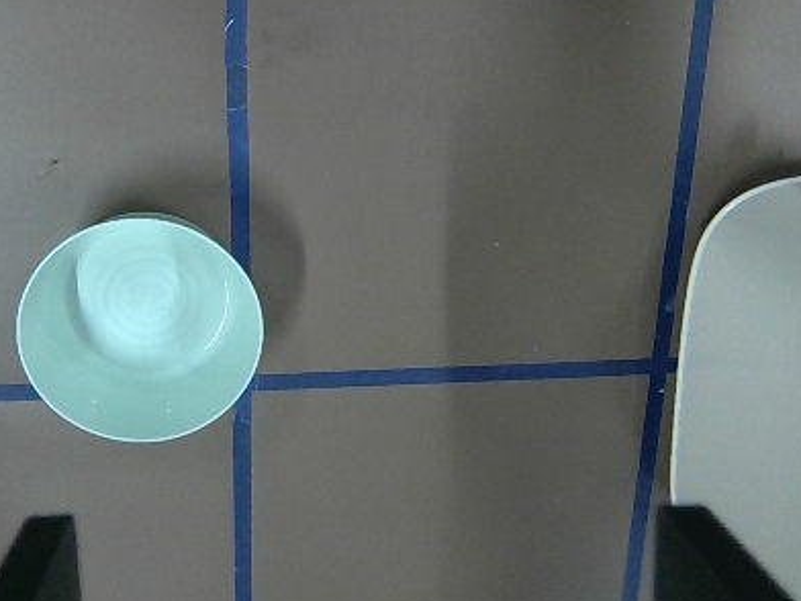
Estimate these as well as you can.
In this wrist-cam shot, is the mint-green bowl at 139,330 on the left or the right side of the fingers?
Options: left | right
left
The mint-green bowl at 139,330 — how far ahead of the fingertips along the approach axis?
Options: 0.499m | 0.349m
0.349m
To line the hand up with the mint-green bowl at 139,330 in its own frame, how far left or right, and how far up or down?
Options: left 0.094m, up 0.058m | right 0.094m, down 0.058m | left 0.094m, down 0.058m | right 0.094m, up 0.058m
left 0.094m, down 0.058m
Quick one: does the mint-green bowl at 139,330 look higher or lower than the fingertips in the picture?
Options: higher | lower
higher
